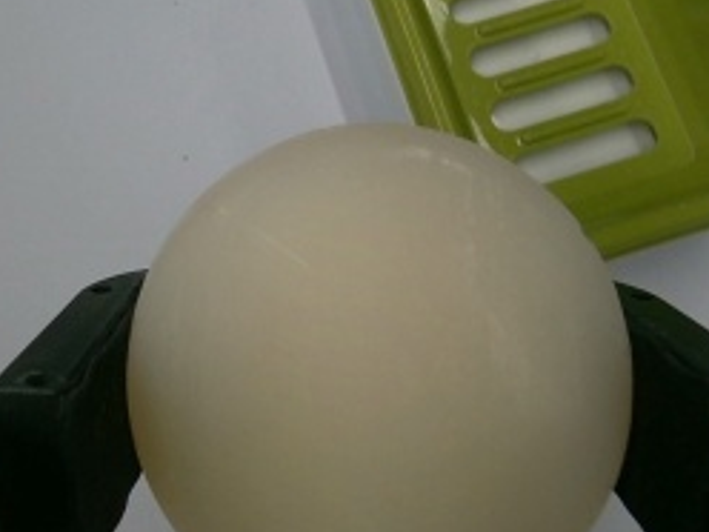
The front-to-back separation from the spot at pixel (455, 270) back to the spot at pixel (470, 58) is 4.5 in.
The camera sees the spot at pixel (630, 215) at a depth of 6.2 in.
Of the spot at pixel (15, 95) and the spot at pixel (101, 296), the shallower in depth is the spot at pixel (101, 296).
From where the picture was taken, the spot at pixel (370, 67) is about 7.5 in away.
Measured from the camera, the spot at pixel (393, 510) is 2.8 in away.
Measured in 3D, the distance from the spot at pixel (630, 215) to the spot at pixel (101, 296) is 5.0 in.
